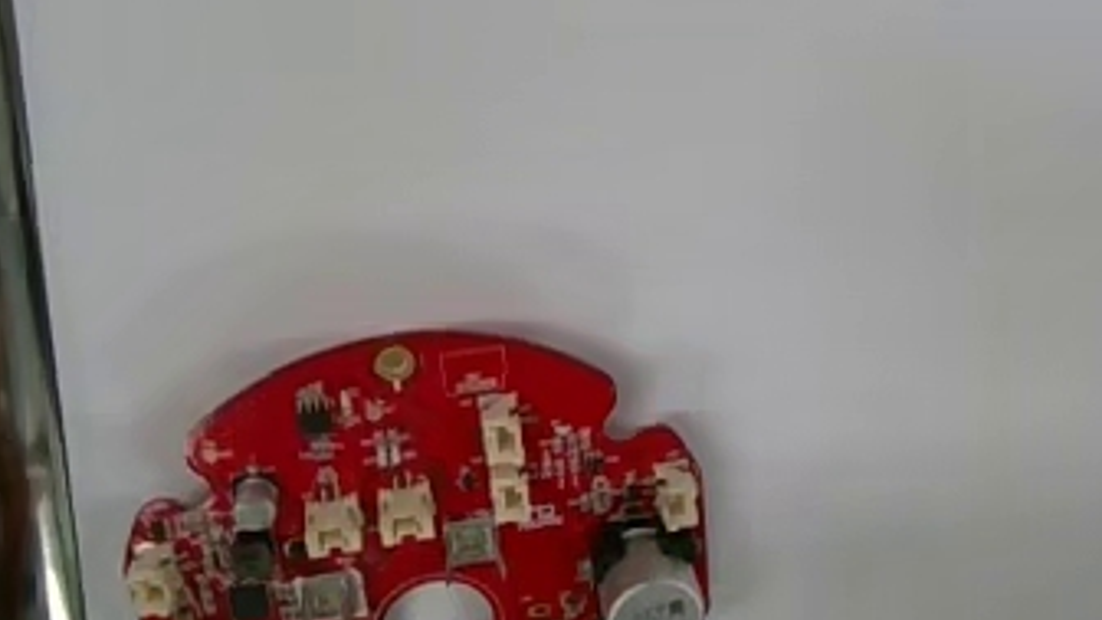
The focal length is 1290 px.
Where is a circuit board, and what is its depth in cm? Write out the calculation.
Pixel: (418, 618)
Opposite edges: (126, 564), (706, 564)
Span in pixels = 706 - 126 = 580 px
Real span ~ 9.1 cm
Depth = focal length * real span / span in pixels = 1290 * 9.1 / 580 = 20.2 cm
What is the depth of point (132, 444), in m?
0.20
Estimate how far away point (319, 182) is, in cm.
20.1
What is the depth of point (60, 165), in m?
0.19
